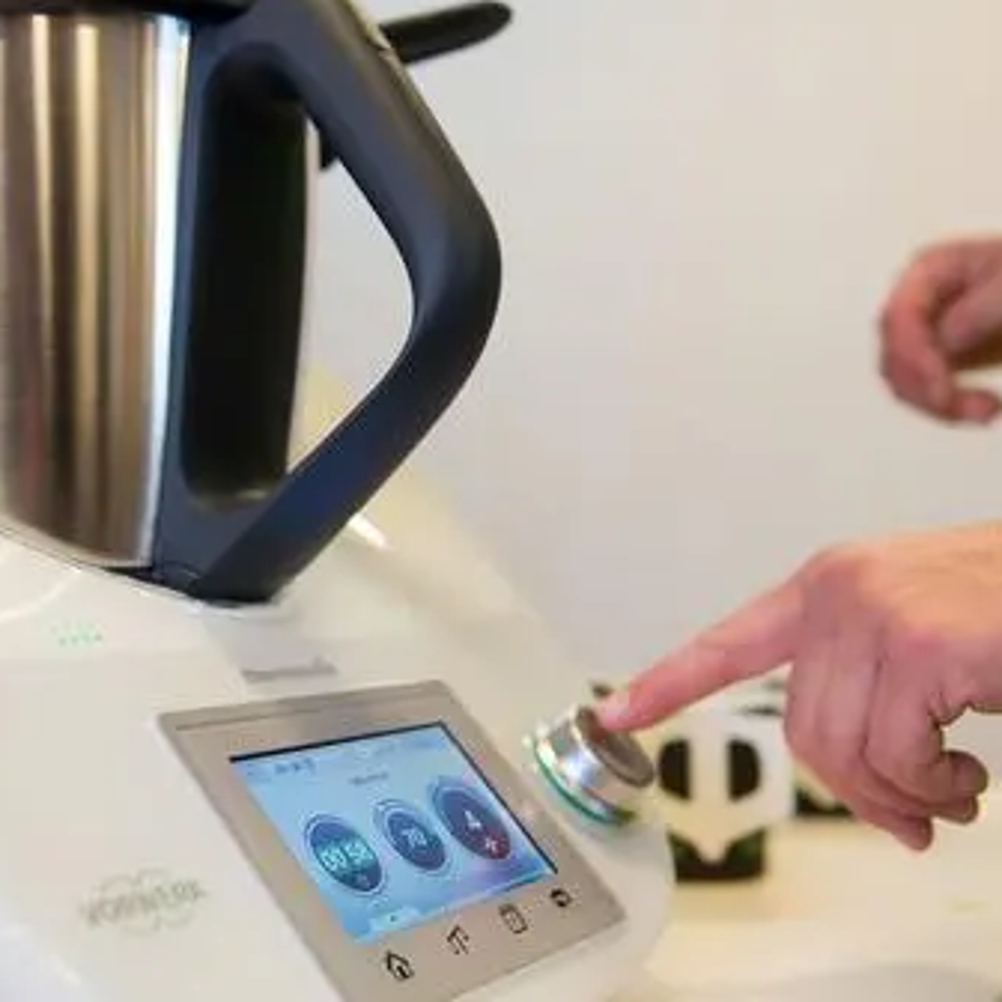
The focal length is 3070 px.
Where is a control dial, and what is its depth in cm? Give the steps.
Position in the image: (594, 767)
Endpoints: (541, 729), (639, 803)
Size in pixels = √((639 - 541)² + (803 - 729)²) = 123 px
Physical size ≈ 4.0 cm
Depth = focal length · physical size / size in pixels = 3070 · 4.0 / 123 = 99.8 cm
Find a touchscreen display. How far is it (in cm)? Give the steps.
Position in the image: (392, 827)
Endpoints: (240, 773), (553, 872)
Size in pixels = √((553 - 240)² + (872 - 773)²) = 328 px
Physical size ≈ 9.5 cm
Depth = focal length · physical size / size in pixels = 3070 · 9.5 / 328 = 88.9 cm
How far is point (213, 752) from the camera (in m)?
0.85
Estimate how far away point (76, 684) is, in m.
0.84
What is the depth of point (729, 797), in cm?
126.5
